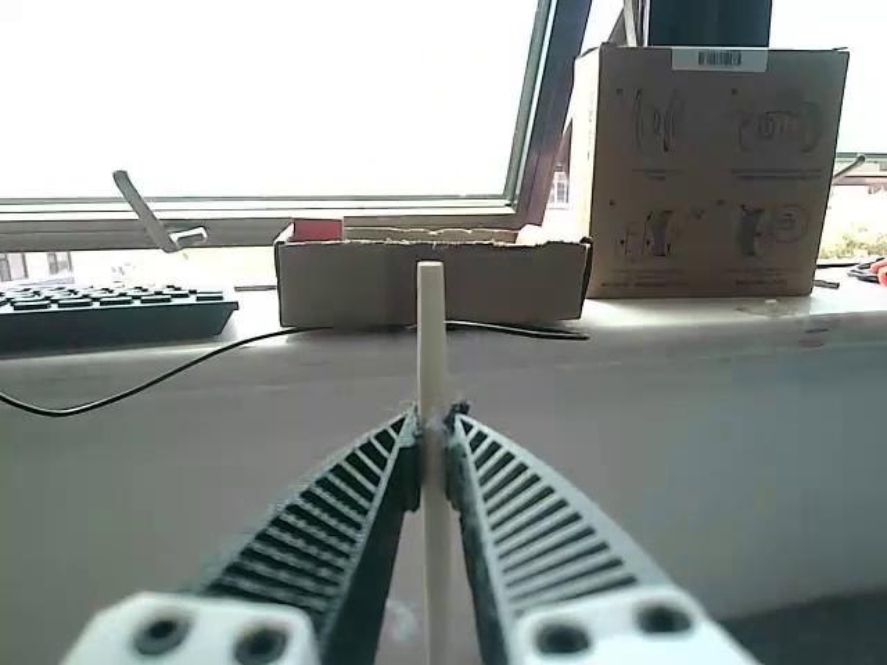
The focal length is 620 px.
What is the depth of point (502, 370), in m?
0.393
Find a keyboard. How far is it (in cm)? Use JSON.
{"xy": [112, 312], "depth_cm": 33.5}
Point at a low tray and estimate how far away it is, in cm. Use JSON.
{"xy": [349, 287], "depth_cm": 35.8}
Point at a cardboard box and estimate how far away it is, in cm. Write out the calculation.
Position in the image: (707, 165)
Opposite edges: (566, 170), (832, 176)
Apparent size = √((832 - 566)² + (176 - 170)²) = 266 px
True size ≈ 19.7 cm
Distance = focal length × true size / apparent size = 620 × 19.7 / 266 = 45.9 cm
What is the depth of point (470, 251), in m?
0.361
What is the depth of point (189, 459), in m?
0.369
